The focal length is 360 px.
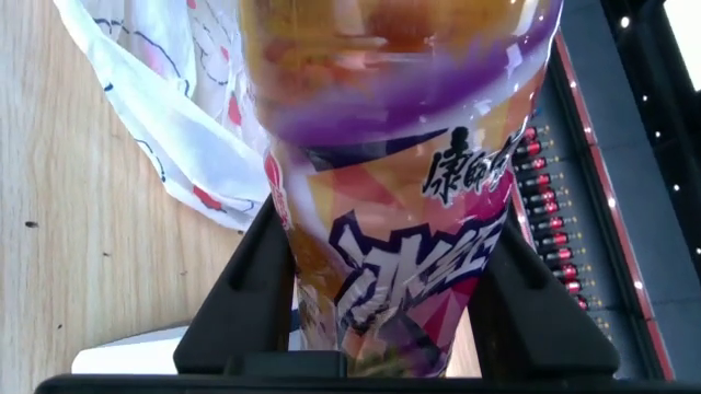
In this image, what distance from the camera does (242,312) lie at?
0.248ft

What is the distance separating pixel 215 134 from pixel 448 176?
0.193m

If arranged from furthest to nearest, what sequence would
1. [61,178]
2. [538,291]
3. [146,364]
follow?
[61,178] > [146,364] > [538,291]

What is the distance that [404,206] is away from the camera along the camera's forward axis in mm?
67

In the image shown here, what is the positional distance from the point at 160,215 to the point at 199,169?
1.40 inches

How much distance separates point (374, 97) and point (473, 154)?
2.1cm

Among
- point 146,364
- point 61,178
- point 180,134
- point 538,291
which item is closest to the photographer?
point 538,291

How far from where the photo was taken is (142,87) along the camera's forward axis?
18.8cm

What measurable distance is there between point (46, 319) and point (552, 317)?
0.611 ft

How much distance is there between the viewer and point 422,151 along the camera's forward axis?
6.1cm

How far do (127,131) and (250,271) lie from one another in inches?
6.63

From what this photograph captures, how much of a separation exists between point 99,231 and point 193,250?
6.0cm

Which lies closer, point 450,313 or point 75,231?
point 450,313

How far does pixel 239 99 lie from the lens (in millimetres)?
322

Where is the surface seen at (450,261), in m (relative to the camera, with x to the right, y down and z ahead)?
(0.022, 0.013, 0.078)

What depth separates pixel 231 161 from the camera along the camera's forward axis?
0.240 meters

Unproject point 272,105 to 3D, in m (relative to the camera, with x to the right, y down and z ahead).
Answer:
(-0.013, -0.016, 0.063)

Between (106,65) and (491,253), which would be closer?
(491,253)

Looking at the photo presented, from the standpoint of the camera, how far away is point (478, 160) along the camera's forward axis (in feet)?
0.213

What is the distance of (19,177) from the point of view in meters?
0.154

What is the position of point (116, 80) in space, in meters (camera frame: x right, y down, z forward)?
(-0.114, -0.059, 0.178)

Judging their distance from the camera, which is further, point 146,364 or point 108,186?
point 108,186

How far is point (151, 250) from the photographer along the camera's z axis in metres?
0.204
